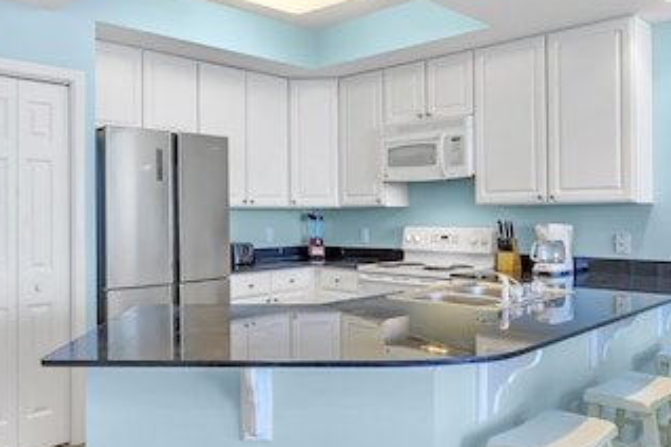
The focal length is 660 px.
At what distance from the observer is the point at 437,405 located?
1.94 m

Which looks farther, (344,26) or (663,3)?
(344,26)

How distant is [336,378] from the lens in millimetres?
1928

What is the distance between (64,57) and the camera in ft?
10.8

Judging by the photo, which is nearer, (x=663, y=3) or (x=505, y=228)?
(x=663, y=3)

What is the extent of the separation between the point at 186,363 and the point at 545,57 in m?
3.09

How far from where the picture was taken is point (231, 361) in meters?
1.62

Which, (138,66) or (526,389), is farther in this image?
(138,66)

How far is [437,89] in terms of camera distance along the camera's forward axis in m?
4.44

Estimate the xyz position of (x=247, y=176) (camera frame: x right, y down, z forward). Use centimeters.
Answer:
(-63, -34, 462)

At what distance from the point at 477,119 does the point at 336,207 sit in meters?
1.37

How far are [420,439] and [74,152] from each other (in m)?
2.36

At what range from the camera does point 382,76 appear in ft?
15.5

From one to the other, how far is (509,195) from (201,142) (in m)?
1.89

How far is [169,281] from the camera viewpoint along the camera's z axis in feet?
12.2

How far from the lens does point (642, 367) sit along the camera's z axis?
11.0 ft

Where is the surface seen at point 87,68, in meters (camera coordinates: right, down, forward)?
(-1.32, -0.82, 3.38)

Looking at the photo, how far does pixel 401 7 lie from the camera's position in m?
4.22

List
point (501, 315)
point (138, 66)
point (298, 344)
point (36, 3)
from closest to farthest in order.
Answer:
point (298, 344) → point (501, 315) → point (36, 3) → point (138, 66)

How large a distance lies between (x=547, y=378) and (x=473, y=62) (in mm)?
2338

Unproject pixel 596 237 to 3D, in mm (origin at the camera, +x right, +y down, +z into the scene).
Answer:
(1529, 79, 4095)

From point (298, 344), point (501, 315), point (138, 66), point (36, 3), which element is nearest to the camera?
point (298, 344)

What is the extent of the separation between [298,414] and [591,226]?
2774 millimetres
